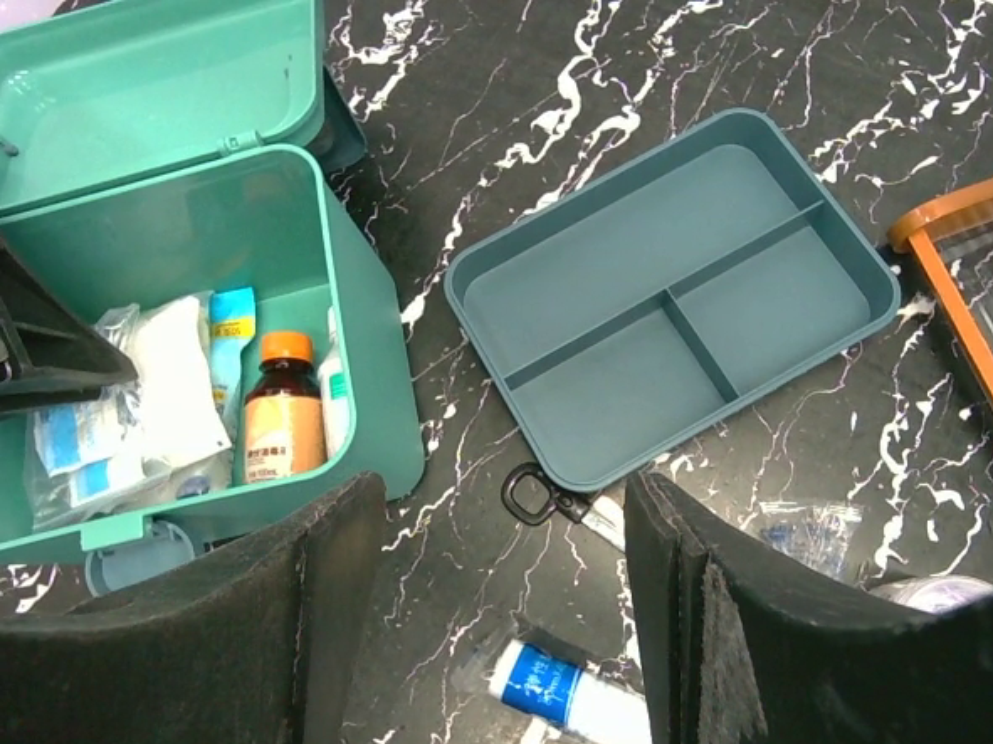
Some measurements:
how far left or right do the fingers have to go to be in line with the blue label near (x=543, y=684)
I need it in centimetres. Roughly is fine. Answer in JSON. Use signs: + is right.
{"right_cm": 1}
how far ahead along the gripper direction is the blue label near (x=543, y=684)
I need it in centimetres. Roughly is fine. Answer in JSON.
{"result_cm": 2}
